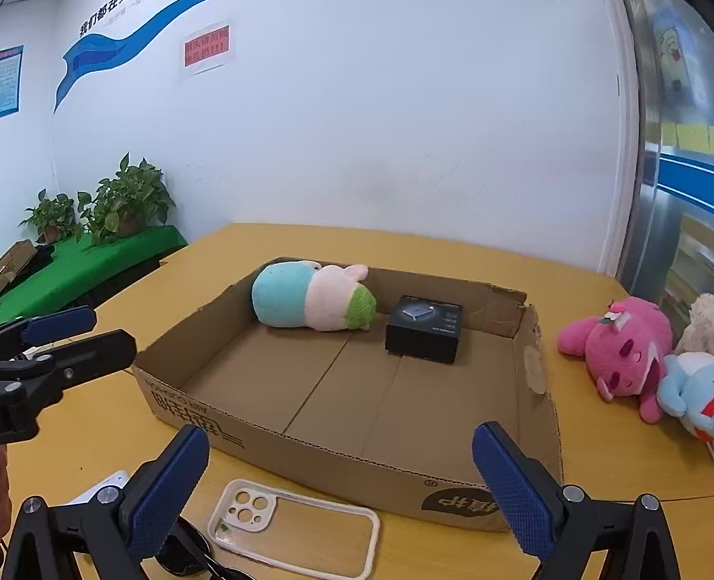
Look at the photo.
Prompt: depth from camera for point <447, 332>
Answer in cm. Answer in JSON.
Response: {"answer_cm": 41.2}

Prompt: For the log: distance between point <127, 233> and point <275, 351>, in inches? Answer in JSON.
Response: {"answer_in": 46.5}

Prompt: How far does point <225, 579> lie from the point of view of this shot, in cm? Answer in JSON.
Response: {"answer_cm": 16.3}

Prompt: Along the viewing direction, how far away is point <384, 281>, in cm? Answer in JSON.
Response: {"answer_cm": 53.1}

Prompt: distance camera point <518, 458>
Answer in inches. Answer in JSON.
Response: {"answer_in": 3.0}

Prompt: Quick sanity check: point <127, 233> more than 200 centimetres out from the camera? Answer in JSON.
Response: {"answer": false}

